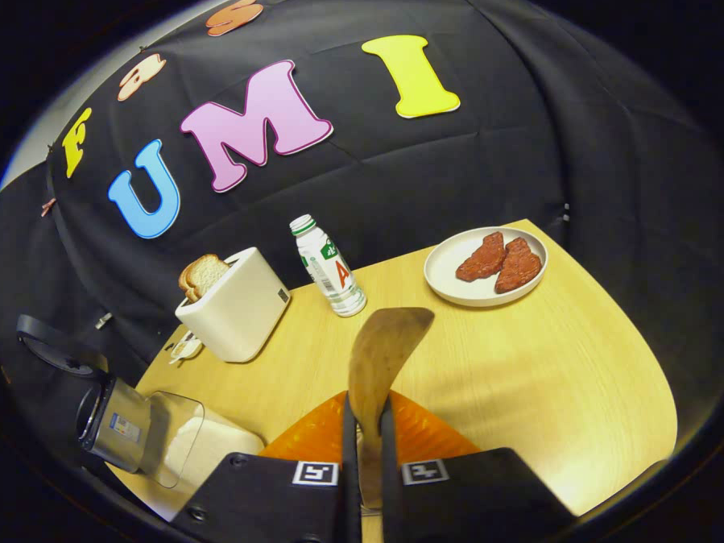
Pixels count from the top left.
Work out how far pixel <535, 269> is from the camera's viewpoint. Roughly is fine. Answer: 30 cm.
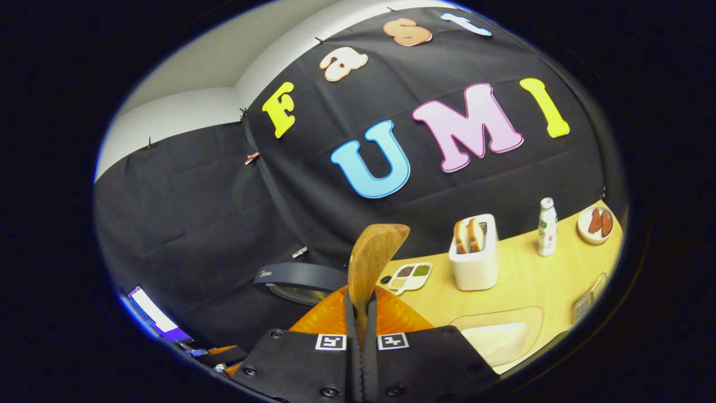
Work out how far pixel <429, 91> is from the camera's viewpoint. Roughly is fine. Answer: 52 cm.
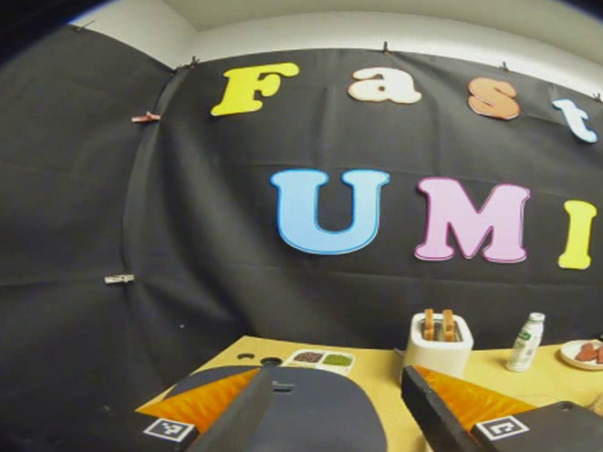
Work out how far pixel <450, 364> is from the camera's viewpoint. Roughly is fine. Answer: 47 cm.
